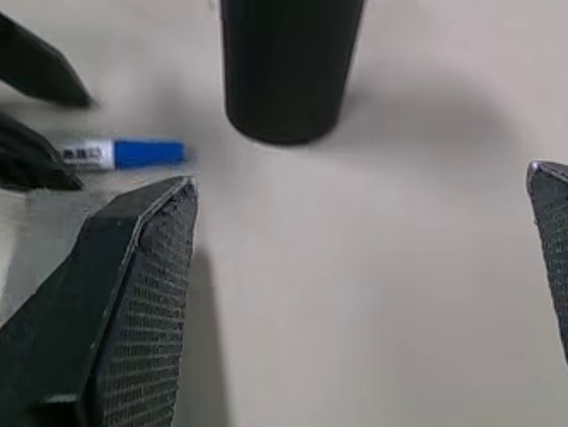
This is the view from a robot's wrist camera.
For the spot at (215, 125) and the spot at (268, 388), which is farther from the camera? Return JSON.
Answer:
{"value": "spot at (215, 125)"}
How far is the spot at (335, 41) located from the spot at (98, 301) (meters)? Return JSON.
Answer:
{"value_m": 0.254}
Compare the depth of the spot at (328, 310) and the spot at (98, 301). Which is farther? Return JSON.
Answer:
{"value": "spot at (328, 310)"}
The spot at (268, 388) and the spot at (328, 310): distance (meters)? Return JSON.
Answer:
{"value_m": 0.041}
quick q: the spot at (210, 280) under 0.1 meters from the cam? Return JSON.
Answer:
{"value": false}
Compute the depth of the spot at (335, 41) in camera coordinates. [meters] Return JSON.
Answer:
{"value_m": 0.303}
